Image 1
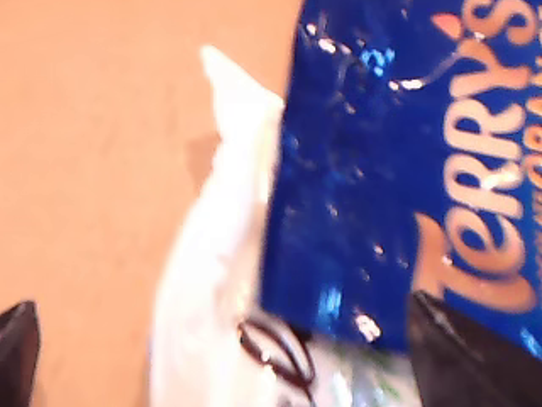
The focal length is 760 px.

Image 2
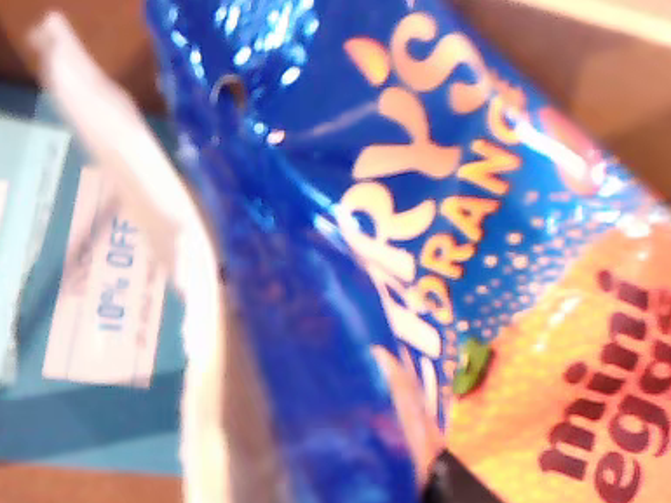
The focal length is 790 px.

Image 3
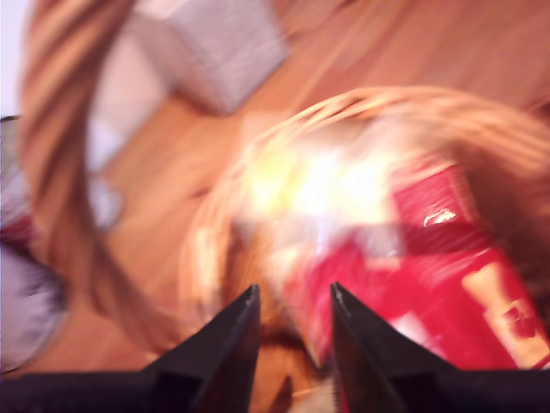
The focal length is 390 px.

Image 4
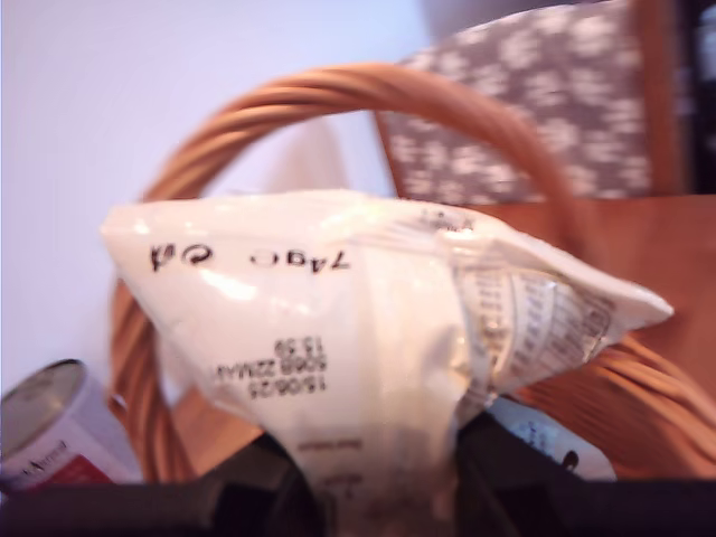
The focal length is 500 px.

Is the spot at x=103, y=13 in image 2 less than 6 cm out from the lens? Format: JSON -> {"value": false}
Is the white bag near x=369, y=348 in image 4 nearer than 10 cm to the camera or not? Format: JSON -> {"value": true}
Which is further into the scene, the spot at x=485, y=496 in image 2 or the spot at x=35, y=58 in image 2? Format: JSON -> {"value": "spot at x=35, y=58 in image 2"}
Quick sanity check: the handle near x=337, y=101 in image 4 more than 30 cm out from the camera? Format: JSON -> {"value": false}
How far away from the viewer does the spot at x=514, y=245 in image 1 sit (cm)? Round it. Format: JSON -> {"value_cm": 17}
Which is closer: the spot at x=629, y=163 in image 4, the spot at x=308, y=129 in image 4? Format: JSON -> {"value": "spot at x=629, y=163 in image 4"}
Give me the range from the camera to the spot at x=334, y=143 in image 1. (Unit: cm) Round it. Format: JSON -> {"value_cm": 16}
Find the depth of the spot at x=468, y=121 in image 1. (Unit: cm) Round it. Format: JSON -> {"value_cm": 18}
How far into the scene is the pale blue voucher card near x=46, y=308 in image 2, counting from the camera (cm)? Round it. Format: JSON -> {"value_cm": 16}
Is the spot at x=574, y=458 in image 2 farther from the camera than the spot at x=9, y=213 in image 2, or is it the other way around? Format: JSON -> {"value": "spot at x=9, y=213 in image 2"}
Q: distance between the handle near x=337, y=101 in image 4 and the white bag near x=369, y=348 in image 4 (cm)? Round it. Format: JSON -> {"value_cm": 9}
